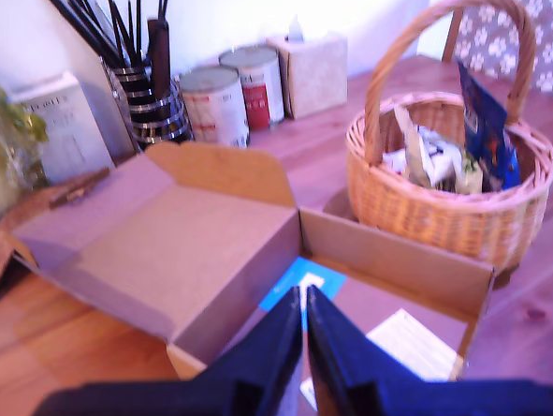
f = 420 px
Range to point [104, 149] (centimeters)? 62.6
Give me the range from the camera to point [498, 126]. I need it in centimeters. 36.2
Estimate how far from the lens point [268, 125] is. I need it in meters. 0.733
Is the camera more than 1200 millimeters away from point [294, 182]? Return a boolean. false
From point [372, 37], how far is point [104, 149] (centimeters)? 57.7
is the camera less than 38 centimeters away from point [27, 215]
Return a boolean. false
